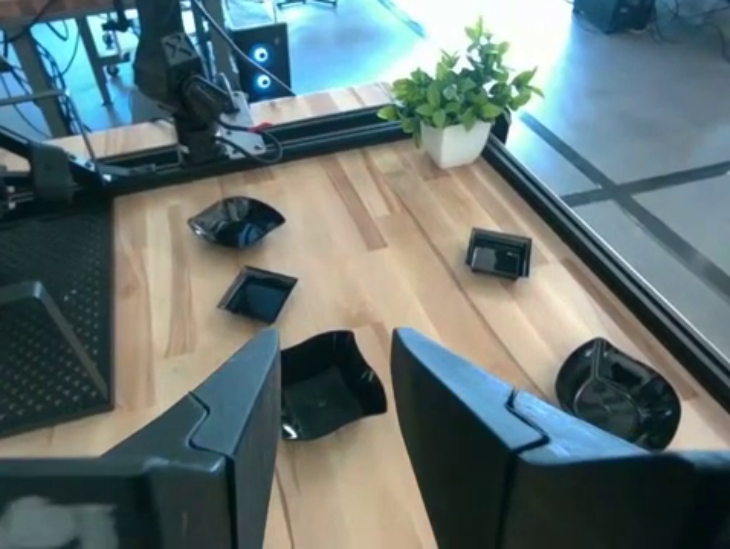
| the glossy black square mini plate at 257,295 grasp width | 2.3 inches |
